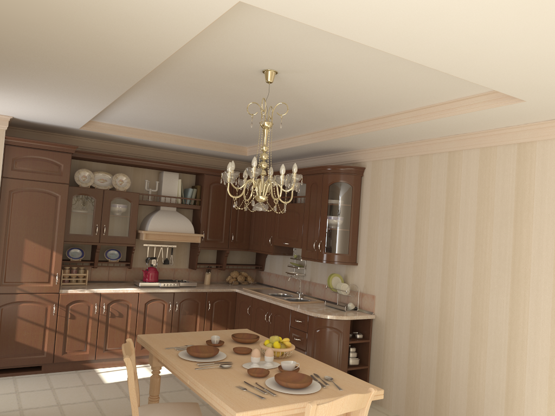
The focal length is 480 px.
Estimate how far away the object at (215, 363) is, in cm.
287.0
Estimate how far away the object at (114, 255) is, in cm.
560.5
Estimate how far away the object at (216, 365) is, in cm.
283.7
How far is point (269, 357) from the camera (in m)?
2.888
